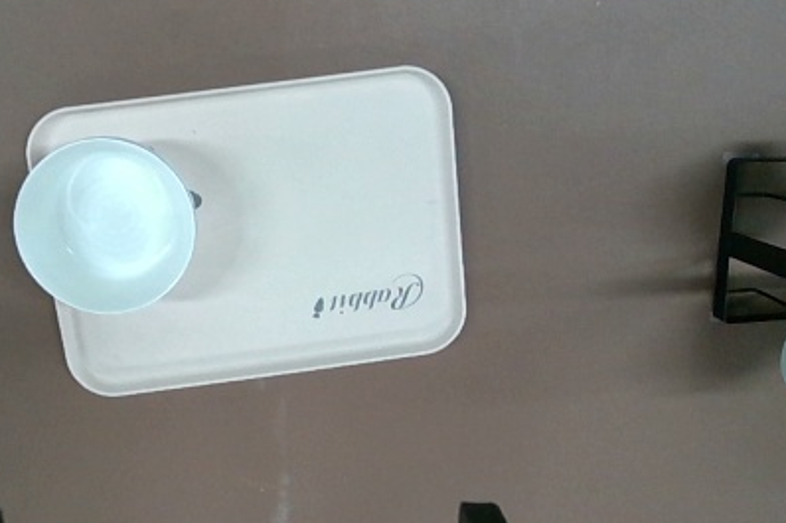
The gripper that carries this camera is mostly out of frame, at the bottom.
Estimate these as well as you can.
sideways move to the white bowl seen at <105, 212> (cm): left 11.8
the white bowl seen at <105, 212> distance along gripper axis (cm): 38.7
